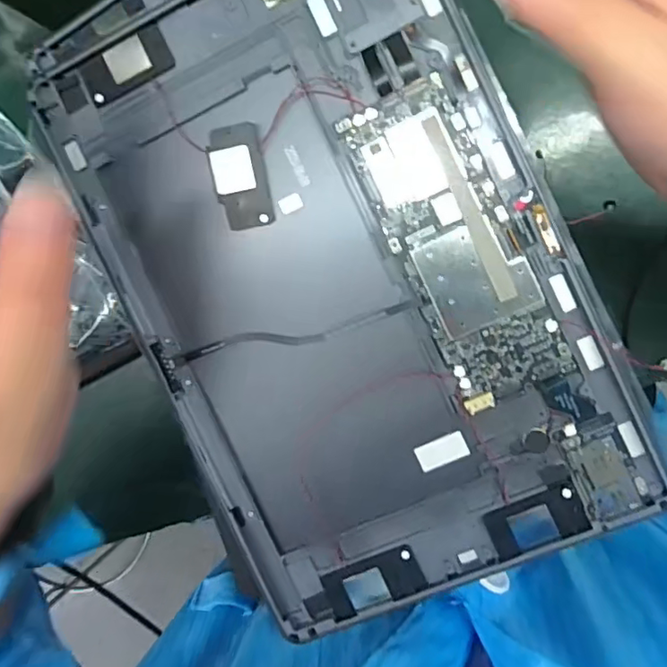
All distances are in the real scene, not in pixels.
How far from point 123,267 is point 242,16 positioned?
11.0 centimetres

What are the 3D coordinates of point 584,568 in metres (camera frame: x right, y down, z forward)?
(0.108, 0.099, 0.251)

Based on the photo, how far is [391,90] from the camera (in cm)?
20.2

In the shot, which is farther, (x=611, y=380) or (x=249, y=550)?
(x=249, y=550)

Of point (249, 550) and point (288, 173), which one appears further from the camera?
point (249, 550)

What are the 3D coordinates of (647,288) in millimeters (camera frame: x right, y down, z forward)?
(202, -31, 353)

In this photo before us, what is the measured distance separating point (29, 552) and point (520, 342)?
0.690 ft

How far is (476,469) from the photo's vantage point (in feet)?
0.749

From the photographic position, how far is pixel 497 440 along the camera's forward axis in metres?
0.224

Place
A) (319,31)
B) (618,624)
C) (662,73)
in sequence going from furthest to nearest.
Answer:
1. (618,624)
2. (319,31)
3. (662,73)

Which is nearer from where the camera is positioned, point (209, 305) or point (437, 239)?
point (437, 239)

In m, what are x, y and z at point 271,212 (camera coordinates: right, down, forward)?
(-0.024, -0.049, 0.219)

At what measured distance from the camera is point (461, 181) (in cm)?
20.4

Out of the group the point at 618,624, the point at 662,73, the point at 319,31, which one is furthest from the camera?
the point at 618,624

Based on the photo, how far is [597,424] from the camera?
21.6 cm

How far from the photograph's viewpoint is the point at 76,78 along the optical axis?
8.65 inches

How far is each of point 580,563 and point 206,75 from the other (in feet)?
0.846

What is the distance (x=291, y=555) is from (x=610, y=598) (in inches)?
5.14

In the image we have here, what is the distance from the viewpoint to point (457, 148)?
20.2 centimetres

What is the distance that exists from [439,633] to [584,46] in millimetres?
215

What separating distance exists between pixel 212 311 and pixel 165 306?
2.0 cm

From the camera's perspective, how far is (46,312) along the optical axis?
0.165 meters

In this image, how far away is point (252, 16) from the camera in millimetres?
206
